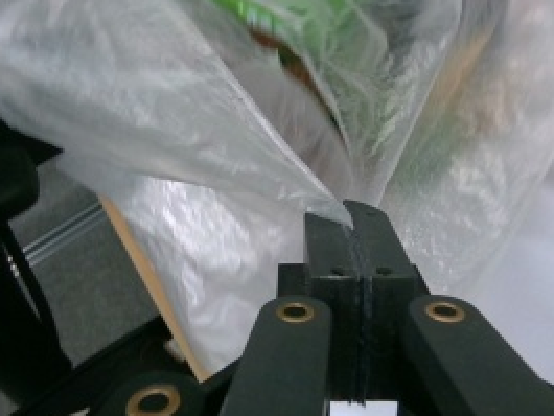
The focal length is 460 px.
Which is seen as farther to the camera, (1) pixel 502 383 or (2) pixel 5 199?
(2) pixel 5 199

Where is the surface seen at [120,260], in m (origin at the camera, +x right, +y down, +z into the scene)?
(-0.412, 0.138, 1.224)

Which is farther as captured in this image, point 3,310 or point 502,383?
point 3,310

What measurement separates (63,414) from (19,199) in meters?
0.209

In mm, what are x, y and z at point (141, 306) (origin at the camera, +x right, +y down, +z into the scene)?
(-322, 235, 1101)

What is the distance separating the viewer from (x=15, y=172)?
352 millimetres

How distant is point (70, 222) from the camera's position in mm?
1388

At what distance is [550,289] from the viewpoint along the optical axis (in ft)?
0.604

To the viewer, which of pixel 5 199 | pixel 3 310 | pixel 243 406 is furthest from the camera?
pixel 3 310

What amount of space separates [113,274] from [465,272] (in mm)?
1128

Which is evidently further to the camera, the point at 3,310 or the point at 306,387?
the point at 3,310

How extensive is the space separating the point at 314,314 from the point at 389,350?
0.061 ft

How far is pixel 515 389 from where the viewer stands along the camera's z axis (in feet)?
0.170

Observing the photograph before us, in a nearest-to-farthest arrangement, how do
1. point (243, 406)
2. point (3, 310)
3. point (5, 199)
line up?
point (243, 406)
point (5, 199)
point (3, 310)

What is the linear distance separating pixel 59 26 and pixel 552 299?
21.3 cm

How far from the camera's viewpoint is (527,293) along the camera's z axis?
18.6cm

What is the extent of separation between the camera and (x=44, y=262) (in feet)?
4.257

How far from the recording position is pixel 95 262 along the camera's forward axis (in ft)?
4.084

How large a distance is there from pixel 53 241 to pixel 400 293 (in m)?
1.438

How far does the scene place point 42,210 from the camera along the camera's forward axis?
1463 millimetres

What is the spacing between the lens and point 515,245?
0.202 m

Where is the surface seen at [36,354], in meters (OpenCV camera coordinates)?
(-0.234, 0.143, 0.454)

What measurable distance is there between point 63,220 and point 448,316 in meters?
1.490
